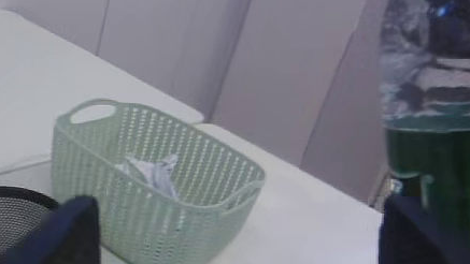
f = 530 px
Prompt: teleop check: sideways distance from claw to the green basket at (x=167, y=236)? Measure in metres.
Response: left 0.06 m

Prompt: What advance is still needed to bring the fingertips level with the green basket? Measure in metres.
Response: about 0.30 m

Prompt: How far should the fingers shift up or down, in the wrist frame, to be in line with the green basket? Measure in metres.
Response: down 0.22 m

